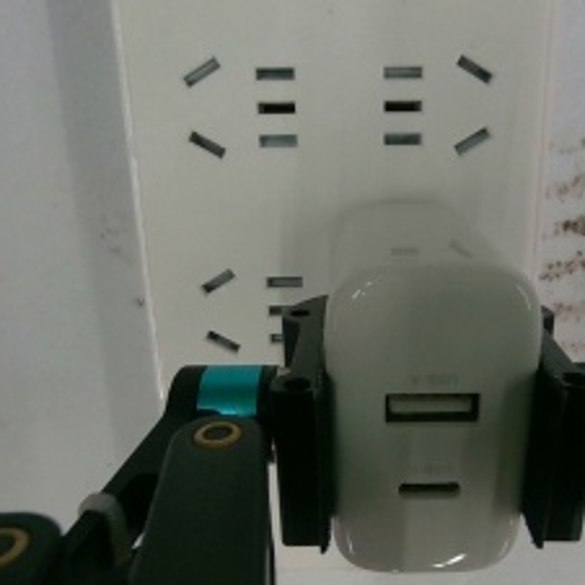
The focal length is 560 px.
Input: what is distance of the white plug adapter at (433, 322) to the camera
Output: 8.0 centimeters
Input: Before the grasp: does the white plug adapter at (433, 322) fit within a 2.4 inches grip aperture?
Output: yes
